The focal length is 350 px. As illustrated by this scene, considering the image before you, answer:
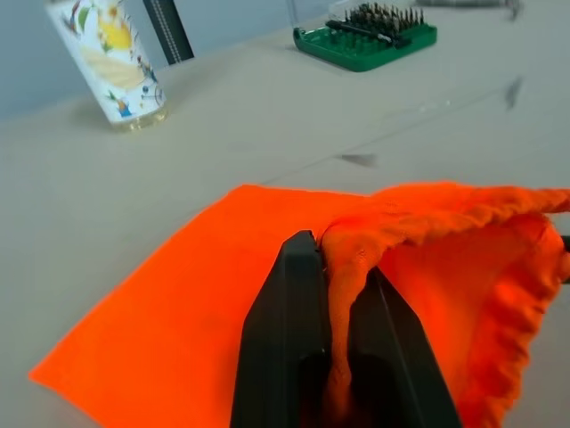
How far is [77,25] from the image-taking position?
0.299 meters

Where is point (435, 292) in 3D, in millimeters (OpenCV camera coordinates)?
(42, 21, 98)

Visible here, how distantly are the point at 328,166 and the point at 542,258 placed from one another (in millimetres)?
159

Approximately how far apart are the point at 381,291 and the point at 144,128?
35.3 cm

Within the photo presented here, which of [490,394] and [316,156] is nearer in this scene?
[490,394]

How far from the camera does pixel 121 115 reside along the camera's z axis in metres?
0.349

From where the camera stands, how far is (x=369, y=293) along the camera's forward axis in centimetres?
6.6

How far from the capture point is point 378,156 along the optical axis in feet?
0.775

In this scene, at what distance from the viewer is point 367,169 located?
8.94 inches

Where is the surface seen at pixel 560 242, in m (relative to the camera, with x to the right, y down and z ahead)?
(0.073, 0.007, 0.091)

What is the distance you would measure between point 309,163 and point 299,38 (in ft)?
0.889

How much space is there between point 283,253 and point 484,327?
64 millimetres

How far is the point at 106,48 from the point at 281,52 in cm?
22.5

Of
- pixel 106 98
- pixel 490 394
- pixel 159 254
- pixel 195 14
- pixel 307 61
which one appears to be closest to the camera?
pixel 490 394

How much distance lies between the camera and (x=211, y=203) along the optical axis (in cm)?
23.3

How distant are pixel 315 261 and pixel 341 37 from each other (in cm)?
40.6

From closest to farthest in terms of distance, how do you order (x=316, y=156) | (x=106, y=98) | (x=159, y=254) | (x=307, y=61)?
(x=159, y=254)
(x=316, y=156)
(x=106, y=98)
(x=307, y=61)

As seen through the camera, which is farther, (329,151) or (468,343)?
(329,151)

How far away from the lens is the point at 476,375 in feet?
0.302

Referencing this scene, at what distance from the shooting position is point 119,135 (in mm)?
362

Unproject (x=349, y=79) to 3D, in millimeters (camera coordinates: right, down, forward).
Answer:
(65, -134, 347)

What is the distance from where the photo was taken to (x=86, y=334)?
0.153 metres

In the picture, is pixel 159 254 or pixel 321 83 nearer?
pixel 159 254
